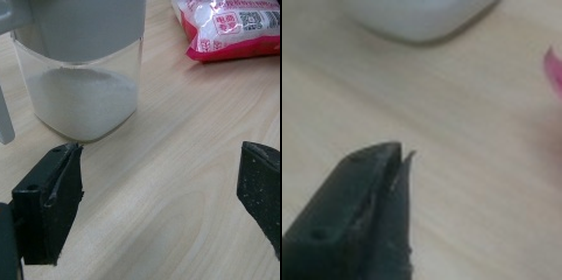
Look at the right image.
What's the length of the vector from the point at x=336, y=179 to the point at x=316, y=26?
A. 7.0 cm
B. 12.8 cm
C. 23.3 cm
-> C
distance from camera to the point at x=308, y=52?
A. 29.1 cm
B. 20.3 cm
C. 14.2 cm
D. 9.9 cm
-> A
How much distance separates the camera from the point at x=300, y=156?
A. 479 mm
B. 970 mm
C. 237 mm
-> C
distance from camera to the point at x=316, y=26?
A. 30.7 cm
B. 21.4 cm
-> A
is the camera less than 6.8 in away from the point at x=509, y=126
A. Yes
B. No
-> B
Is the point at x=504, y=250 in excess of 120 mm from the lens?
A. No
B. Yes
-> B
